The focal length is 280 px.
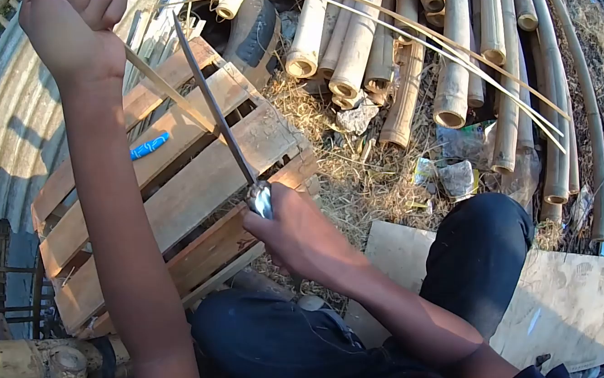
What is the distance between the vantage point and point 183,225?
365 millimetres

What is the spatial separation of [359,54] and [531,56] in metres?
0.751

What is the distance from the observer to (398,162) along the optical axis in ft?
2.456

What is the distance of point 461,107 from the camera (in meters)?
0.504

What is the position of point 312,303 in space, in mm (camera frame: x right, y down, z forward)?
(29, 309, 707)

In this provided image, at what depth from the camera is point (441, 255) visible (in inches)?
14.70

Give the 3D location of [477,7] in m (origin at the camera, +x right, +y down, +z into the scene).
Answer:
(0.636, -0.616, 0.683)

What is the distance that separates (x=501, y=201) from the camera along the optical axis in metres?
0.318

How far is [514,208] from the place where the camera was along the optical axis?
0.311 metres

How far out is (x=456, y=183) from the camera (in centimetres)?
66.9

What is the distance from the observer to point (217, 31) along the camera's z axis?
0.920 meters

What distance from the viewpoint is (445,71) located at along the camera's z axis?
53.6 centimetres

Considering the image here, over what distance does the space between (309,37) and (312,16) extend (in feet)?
0.223

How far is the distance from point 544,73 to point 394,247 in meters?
0.772

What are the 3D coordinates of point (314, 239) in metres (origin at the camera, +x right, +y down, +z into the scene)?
(0.012, 0.047, 0.258)
